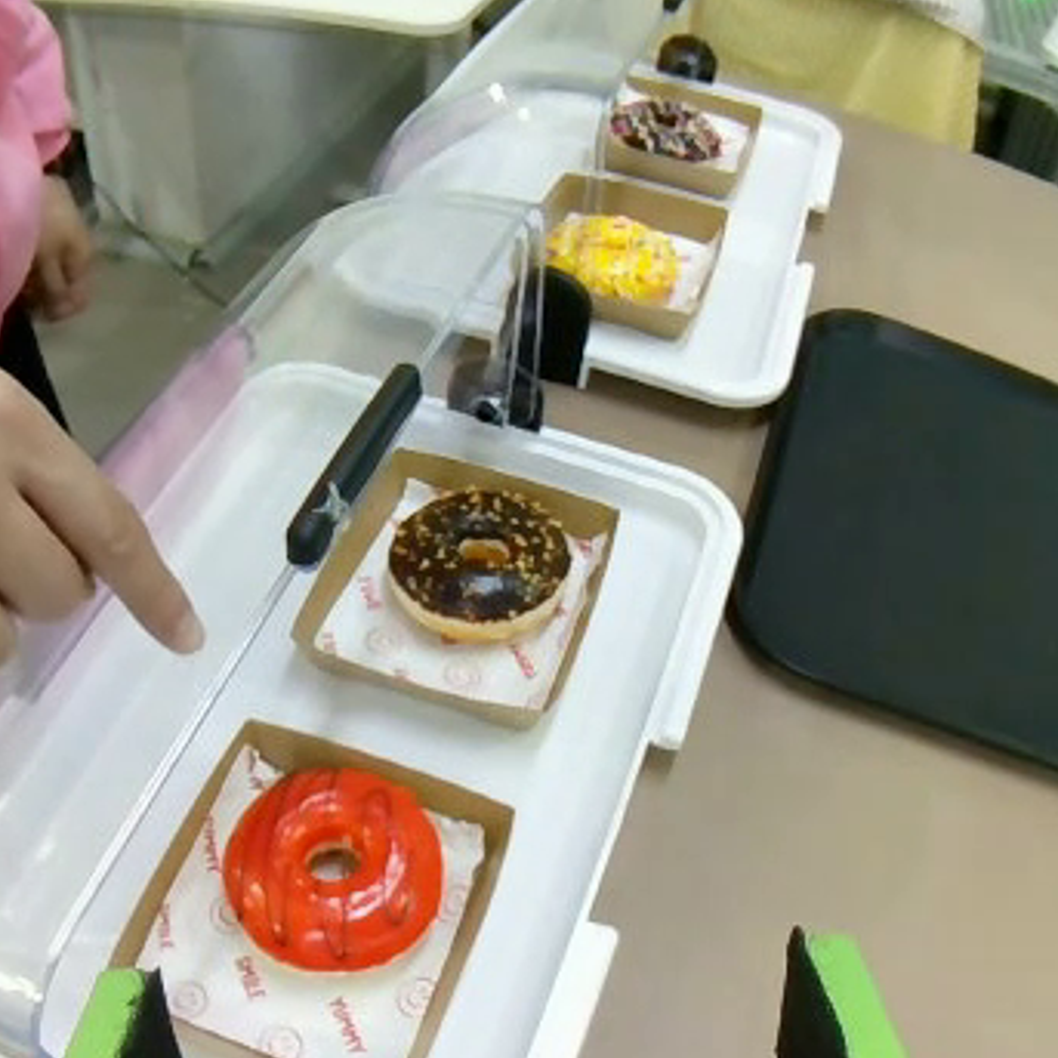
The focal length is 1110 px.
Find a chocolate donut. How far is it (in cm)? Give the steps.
Location: (485, 556)
Opposite edges: (390, 564), (569, 564)
Size in the image = 569 - 390 = 179 px
Physical size ≈ 9.3 cm
Depth = focal length · physical size / size in the image = 1110 · 9.3 / 179 = 57.7 cm
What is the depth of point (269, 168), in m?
2.310
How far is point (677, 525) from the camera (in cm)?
60.9
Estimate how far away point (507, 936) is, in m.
0.477
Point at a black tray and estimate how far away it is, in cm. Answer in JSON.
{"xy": [942, 562], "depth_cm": 61.0}
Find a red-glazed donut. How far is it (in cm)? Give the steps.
Location: (353, 920)
Opposite edges: (223, 869), (439, 869)
Size in the image = 439 - 223 = 216 px
Physical size ≈ 9.1 cm
Depth = focal length · physical size / size in the image = 1110 · 9.1 / 216 = 46.8 cm
